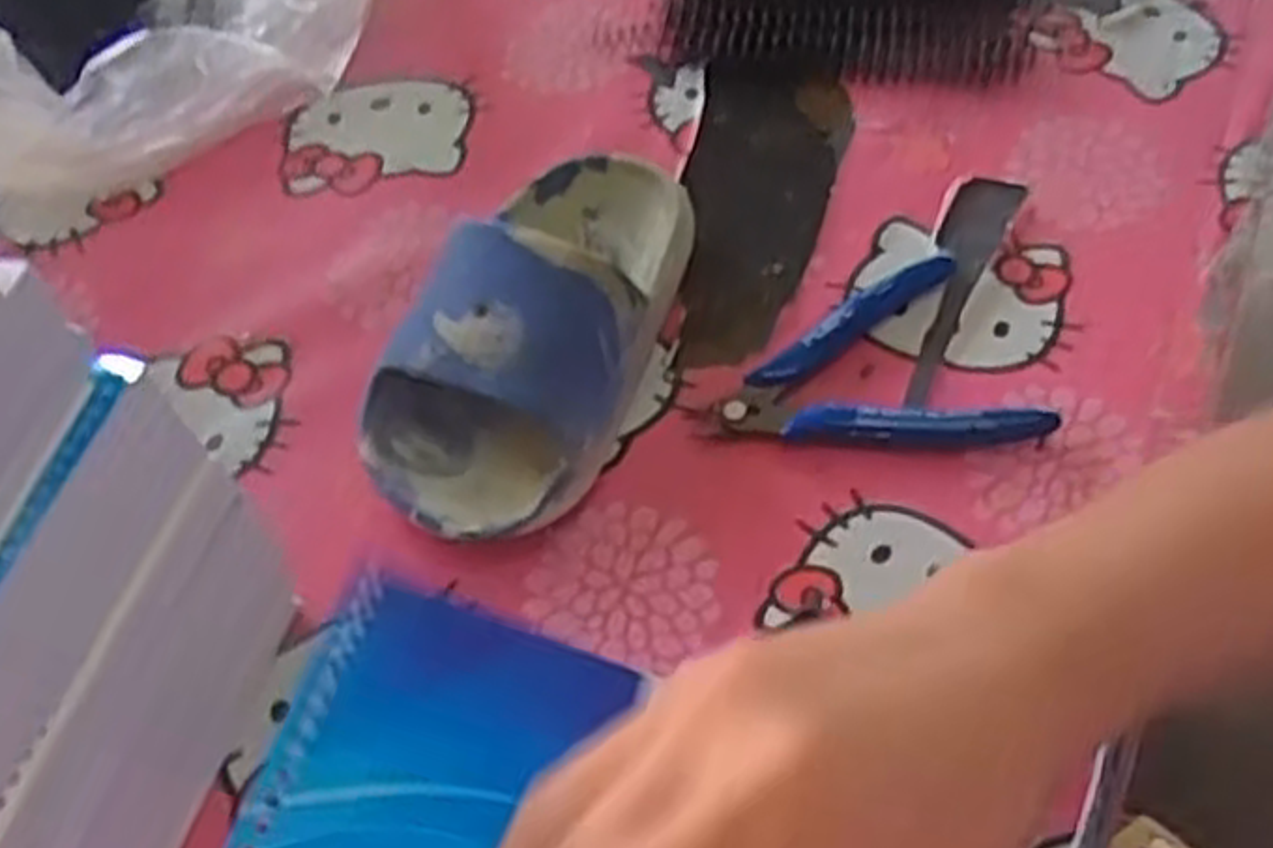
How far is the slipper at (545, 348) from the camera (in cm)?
47.7
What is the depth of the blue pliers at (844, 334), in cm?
48.0
